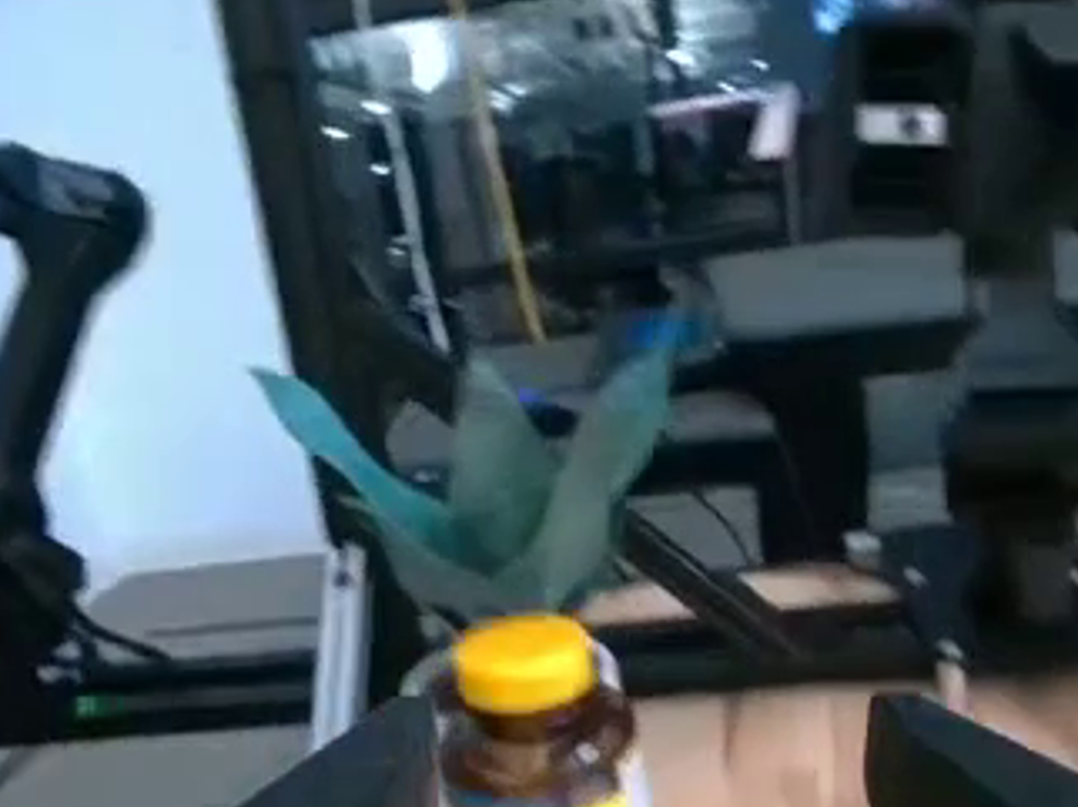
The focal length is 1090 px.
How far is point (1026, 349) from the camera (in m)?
0.54
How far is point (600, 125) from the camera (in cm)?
319.2
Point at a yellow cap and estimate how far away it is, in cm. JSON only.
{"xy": [527, 671], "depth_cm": 35.0}
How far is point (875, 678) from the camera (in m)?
0.58
